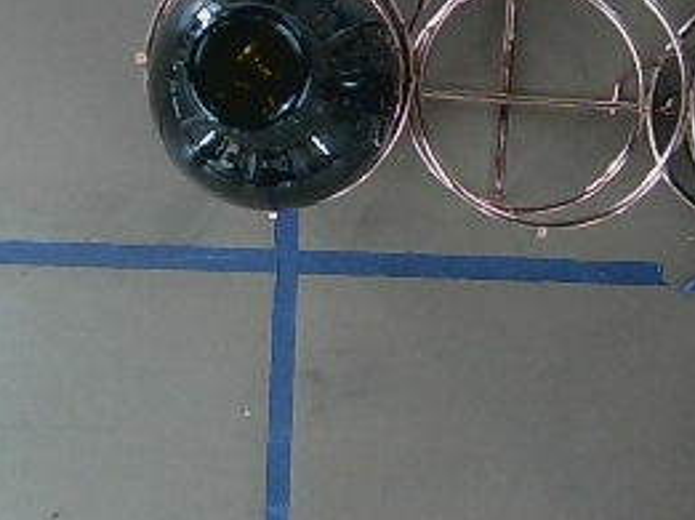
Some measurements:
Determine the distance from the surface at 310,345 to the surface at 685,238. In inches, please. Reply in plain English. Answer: The distance from the surface at 310,345 to the surface at 685,238 is 6.3 in.
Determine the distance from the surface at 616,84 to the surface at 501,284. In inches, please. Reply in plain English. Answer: The distance from the surface at 616,84 to the surface at 501,284 is 3.7 in.
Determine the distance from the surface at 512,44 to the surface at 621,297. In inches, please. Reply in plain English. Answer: The distance from the surface at 512,44 to the surface at 621,297 is 4.4 in.
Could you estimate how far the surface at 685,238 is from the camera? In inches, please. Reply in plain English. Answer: The surface at 685,238 has a depth from the camera of 19.9 in.
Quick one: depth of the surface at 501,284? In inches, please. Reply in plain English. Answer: Relative to the camera, the surface at 501,284 sits at a depth of 20.0 in.
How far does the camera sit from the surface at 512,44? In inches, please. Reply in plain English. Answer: The depth of the surface at 512,44 is 19.5 in.
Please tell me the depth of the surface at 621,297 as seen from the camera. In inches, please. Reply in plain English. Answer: The surface at 621,297 has a depth from the camera of 20.1 in.
